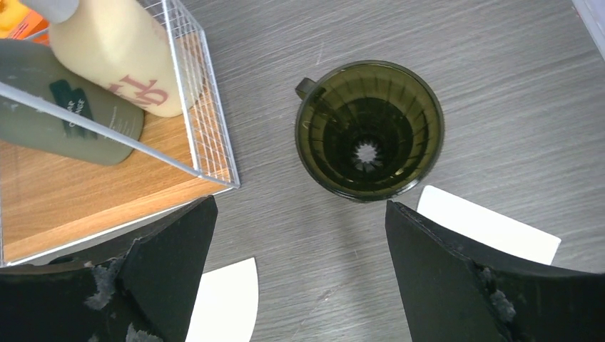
> The arm nudges the dark green dripper directly toward the white coffee filter. In which image direction does the dark green dripper move, right or left? Format: JSON
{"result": "left"}
> Is the list [the dark green dripper, the white coffee filter] already sorted by image x from smallest to largest, with x growing rightward? Format: JSON
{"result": "no"}
> Using screen coordinates where y increases downward, is the dy needed to move a cursor from the dark green dripper to the white coffee filter positive or negative? Format: JSON
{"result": "positive"}
